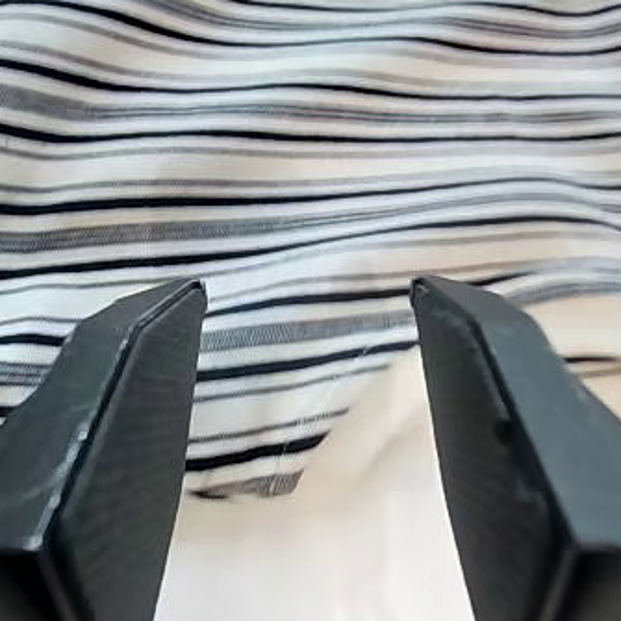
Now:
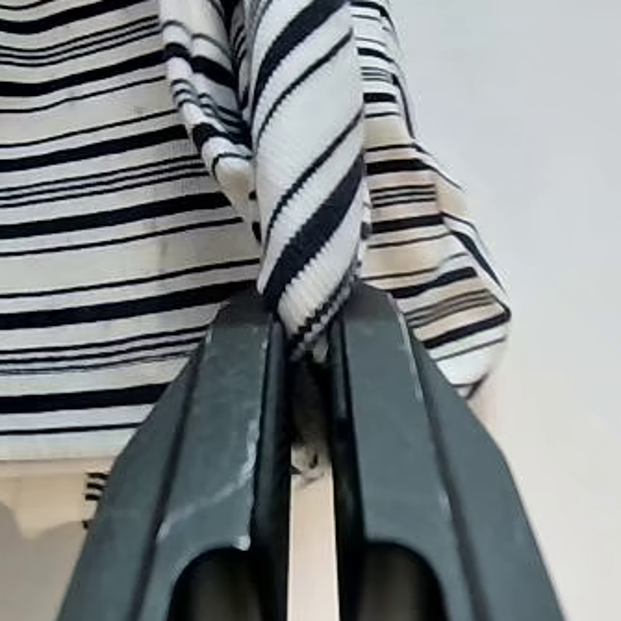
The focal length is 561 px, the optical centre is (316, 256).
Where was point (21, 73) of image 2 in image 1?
[284, 119]
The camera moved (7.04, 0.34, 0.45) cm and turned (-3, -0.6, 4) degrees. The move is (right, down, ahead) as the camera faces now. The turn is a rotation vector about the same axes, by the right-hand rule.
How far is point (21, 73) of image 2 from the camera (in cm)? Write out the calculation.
Match in image 1: (284, 119)
Lens distortion: small
Without the rotation = (284, 119) rotated by (3, 0.6, -4) degrees = (279, 90)
Parallax in x = 279 − 21 = 258 px
Pixels from centre = 279 − 316 = -37 px
Depth = (focal length × move right − pixels from centre × move ahead) / parallax = (561 × 7.04 − (-37) × 0.45) / 258 = (3949.44 − (-16.65)) / 258 = 3966.09 / 258 = 15.4 cm
